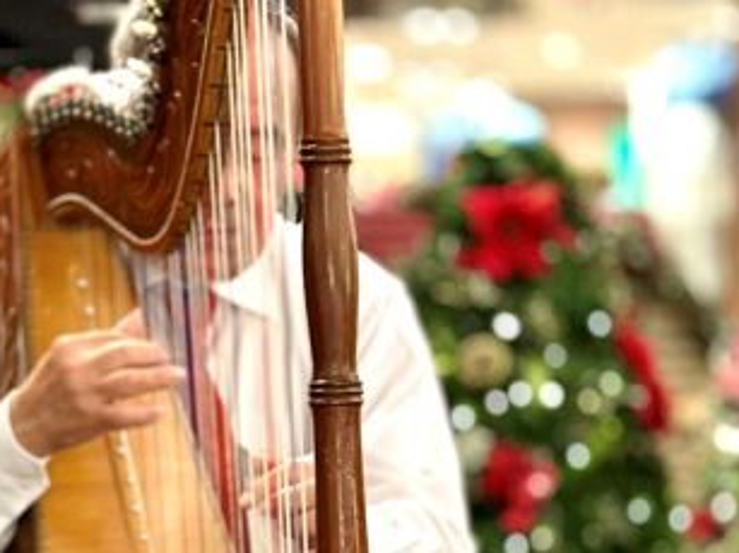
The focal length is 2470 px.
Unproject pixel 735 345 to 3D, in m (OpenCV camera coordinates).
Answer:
(0.69, 0.13, 4.71)

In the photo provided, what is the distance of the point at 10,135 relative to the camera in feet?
9.25

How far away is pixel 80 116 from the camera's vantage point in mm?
2535

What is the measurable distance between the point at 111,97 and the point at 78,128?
5.8 inches

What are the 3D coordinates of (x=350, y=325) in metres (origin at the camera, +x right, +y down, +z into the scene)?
(-0.01, 0.04, 1.78)

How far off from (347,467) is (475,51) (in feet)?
32.1

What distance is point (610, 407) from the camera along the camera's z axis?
15.0 ft

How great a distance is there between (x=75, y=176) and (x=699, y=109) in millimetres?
8309

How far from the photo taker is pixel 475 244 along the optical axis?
455 centimetres

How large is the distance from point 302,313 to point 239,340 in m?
0.09

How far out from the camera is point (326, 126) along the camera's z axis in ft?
5.70

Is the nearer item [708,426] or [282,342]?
[282,342]

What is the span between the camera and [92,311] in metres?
2.63

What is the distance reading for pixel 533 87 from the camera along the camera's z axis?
454 inches

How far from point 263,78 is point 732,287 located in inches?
323

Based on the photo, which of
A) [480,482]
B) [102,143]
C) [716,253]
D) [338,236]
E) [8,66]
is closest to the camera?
[338,236]

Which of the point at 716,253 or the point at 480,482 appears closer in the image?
the point at 480,482

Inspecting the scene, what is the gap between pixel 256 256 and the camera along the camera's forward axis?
82.2 inches

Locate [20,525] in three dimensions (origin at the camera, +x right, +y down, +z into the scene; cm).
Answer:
(-37, 27, 263)

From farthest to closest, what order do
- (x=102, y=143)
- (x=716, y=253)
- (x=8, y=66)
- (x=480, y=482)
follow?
(x=716, y=253)
(x=480, y=482)
(x=8, y=66)
(x=102, y=143)

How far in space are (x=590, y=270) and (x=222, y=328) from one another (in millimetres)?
2431

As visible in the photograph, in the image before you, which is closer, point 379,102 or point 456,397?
point 456,397

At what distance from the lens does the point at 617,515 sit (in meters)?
4.53
